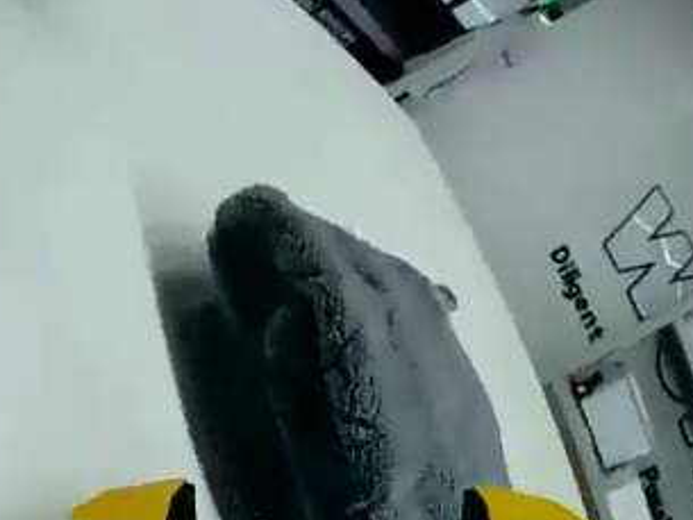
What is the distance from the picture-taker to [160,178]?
19.3cm

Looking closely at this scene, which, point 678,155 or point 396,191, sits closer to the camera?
point 396,191

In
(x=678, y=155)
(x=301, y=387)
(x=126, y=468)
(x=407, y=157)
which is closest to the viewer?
(x=126, y=468)

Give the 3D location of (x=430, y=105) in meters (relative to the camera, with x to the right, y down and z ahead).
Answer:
(0.488, -0.885, 2.637)

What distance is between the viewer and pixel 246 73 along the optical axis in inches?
13.37

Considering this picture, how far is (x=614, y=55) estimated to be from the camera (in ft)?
7.30

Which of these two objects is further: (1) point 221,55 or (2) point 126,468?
(1) point 221,55

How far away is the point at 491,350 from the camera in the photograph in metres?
0.59

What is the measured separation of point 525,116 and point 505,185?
1.326 feet

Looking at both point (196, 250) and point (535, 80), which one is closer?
point (196, 250)

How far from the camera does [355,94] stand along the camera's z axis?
645mm

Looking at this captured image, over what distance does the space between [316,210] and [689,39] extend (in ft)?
9.48

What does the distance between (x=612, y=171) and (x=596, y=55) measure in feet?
2.19

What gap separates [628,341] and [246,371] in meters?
1.88

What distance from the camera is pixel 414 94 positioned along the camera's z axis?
2451mm

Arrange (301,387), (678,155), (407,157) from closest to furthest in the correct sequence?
(301,387) → (407,157) → (678,155)

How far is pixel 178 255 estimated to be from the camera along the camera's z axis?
18.0 centimetres

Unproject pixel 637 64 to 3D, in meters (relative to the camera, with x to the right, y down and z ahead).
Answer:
(1.638, -1.091, 2.172)

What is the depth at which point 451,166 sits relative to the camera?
8.609 feet

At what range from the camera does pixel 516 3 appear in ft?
10.47

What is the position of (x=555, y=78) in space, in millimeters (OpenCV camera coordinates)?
(1173, -1010, 2368)

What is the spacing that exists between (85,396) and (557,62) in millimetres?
2819

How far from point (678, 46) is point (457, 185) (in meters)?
1.61
